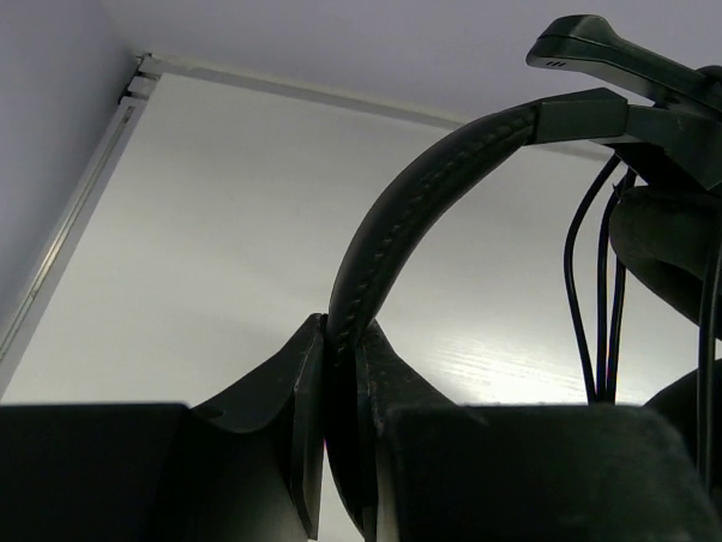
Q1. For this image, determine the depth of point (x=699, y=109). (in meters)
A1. 0.125m or so.

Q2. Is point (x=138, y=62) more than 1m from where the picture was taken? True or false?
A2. false

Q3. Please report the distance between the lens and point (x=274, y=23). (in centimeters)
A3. 46.1cm.

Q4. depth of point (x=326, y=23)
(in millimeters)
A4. Looks like 447mm.

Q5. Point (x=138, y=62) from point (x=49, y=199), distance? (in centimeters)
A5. That's roughly 20.1cm.

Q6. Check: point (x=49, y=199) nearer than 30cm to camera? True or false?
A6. false

